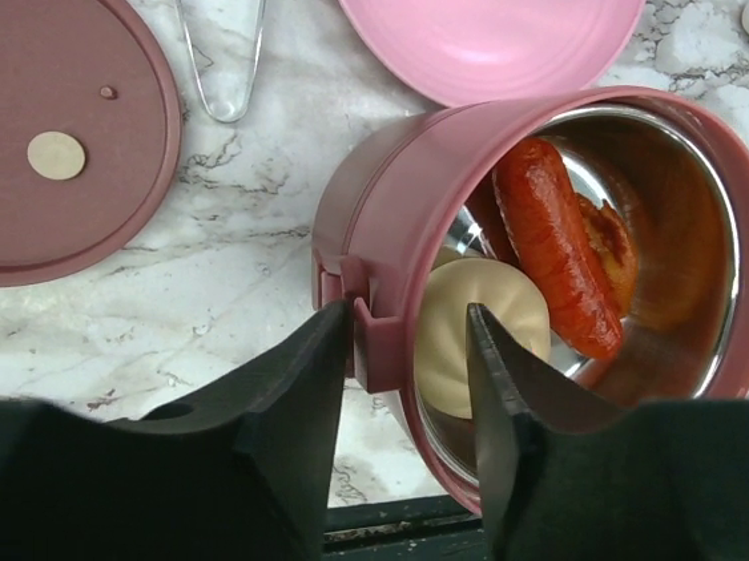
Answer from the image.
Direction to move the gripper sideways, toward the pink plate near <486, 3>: right.
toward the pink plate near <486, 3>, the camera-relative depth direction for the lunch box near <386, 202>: farther
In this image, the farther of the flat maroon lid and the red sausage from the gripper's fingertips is the flat maroon lid.
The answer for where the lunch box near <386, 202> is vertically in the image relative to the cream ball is up.
